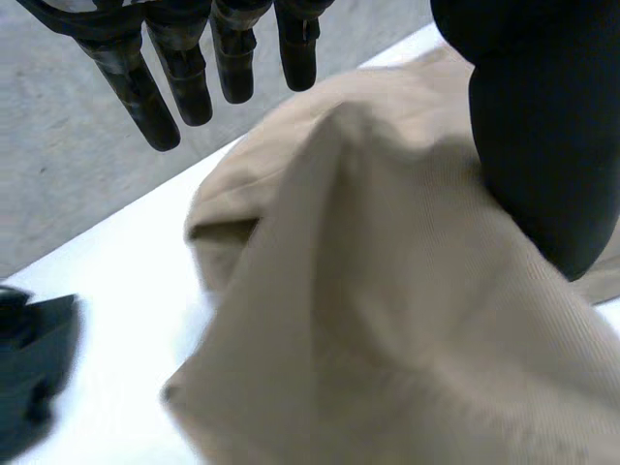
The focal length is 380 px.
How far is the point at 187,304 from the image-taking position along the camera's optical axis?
28.3cm

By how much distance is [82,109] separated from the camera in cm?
52.3

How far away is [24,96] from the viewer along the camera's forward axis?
0.485 metres

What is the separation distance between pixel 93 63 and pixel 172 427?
0.519m

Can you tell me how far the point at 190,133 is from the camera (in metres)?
0.613

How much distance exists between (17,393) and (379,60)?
2.480 feet

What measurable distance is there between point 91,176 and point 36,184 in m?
0.068

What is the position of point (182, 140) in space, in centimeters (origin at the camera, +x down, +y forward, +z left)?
(-15.2, 60.9, 20.6)

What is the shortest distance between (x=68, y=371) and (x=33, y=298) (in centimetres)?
20.4

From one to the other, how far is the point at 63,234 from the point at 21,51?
0.795 feet

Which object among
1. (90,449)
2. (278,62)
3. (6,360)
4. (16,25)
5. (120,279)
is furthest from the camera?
(278,62)

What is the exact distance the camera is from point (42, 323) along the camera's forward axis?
314 mm

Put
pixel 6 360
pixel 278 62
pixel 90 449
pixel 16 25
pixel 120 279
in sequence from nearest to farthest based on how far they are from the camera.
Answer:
pixel 90 449 → pixel 6 360 → pixel 120 279 → pixel 16 25 → pixel 278 62

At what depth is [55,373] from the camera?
0.250 meters

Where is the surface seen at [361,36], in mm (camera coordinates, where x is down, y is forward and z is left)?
(-407, 771, -104)

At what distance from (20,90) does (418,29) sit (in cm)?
77.2

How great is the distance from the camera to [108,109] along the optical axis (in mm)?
541

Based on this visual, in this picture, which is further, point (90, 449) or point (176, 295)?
point (176, 295)

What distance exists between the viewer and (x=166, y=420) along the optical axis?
0.200 m

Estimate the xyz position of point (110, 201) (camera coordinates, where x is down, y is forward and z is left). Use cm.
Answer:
(-5.3, 57.2, 30.3)

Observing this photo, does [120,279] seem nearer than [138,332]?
No

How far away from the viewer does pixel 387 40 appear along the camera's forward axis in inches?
31.96
